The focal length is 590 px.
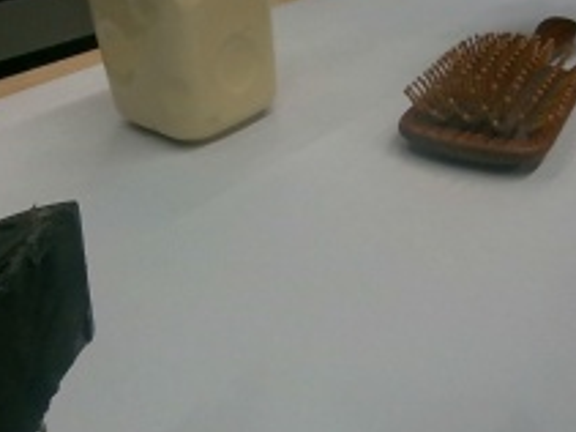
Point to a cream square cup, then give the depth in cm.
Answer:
(181, 6), 29.9 cm

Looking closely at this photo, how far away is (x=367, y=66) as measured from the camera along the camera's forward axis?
0.437 m

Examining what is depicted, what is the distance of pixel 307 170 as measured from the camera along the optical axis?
31.5cm

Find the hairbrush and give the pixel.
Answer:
[495, 97]

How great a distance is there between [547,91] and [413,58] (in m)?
0.137

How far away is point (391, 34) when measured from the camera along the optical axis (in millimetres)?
497

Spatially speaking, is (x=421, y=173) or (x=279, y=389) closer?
(x=279, y=389)

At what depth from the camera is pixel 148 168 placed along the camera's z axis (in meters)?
0.331

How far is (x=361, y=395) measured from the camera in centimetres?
19.3

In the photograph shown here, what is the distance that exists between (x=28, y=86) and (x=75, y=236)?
0.417m

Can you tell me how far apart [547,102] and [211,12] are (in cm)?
18.8

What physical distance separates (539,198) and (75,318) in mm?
244

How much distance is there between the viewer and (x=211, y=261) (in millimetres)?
257

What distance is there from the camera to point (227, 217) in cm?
28.5

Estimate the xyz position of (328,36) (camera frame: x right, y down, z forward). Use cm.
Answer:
(3.6, -15.3, 50.3)

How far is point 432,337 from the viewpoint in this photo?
0.691 ft

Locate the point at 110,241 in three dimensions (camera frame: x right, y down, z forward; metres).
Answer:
(-0.080, 0.012, 0.275)

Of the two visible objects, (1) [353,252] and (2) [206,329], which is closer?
(2) [206,329]

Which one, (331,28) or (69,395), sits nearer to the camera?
(69,395)
